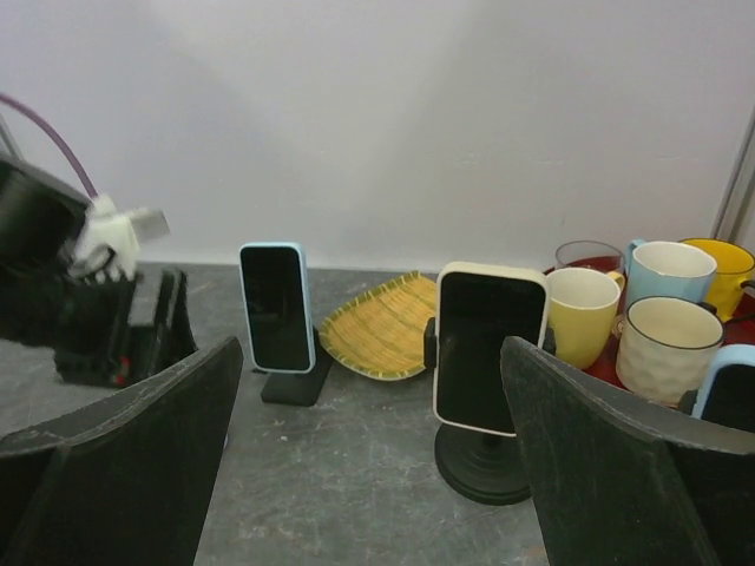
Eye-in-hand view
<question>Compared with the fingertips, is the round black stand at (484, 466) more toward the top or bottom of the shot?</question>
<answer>Bottom</answer>
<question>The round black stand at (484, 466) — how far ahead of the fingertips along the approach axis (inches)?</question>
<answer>Approx. 2.8in</answer>
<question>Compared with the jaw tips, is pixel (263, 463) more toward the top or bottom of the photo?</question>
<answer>Bottom</answer>
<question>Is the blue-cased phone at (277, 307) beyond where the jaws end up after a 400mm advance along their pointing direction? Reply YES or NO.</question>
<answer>NO</answer>
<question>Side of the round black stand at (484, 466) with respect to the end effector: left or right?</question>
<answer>Right</answer>
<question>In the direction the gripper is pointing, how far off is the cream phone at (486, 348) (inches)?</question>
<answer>Approx. 3.9in</answer>
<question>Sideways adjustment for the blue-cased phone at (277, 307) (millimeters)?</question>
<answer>Left 103mm</answer>
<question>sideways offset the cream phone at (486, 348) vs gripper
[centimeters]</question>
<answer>Right 8.2cm</answer>
